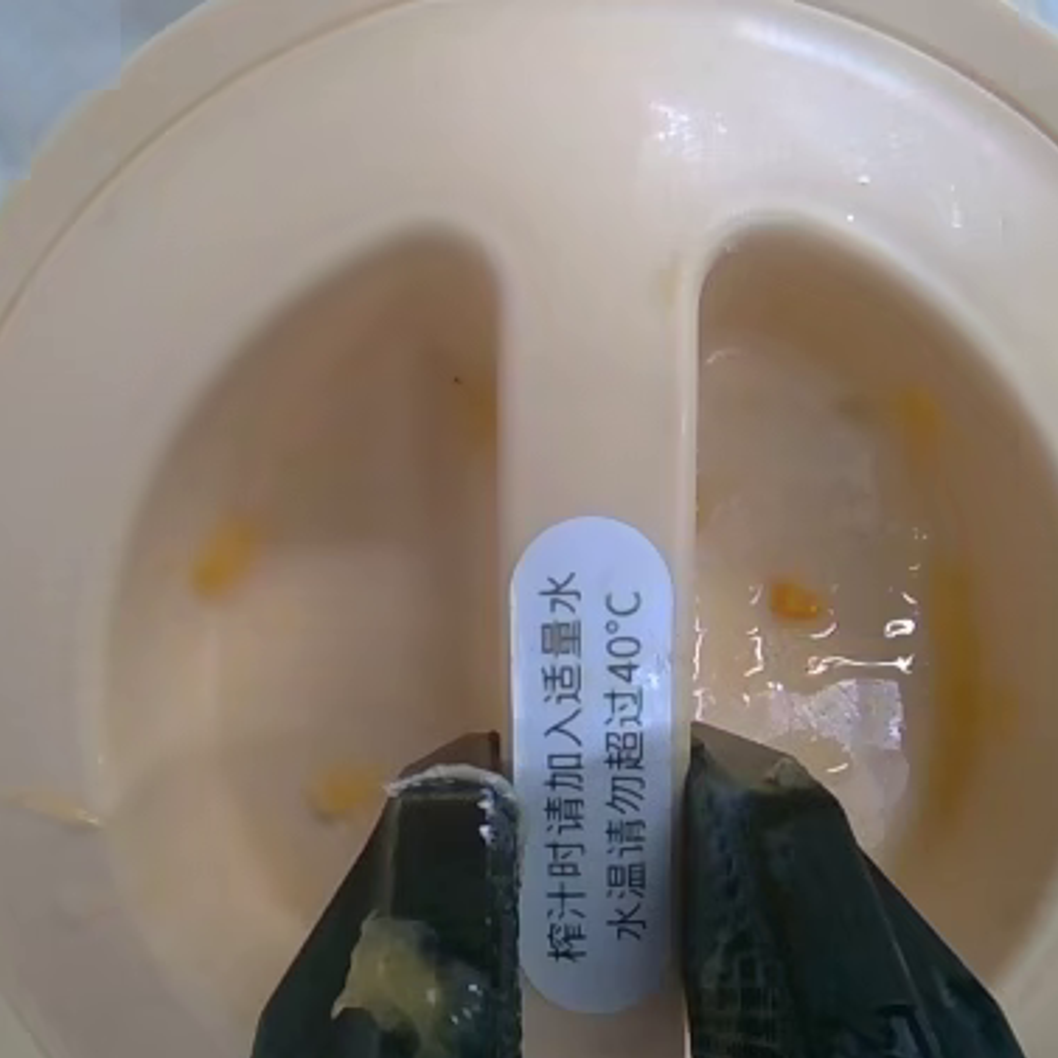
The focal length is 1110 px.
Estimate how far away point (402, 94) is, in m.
0.095
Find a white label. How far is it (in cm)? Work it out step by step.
Position in the image: (587, 587)
Edge pixels: (592, 517), (592, 1011)
Size in the image = 1011 - 517 = 494 px
Actual size ≈ 4.2 cm
Distance = focal length · actual size / size in the image = 1110 · 4.2 / 494 = 9.4 cm
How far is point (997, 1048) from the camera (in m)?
0.062
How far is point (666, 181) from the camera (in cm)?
9.3
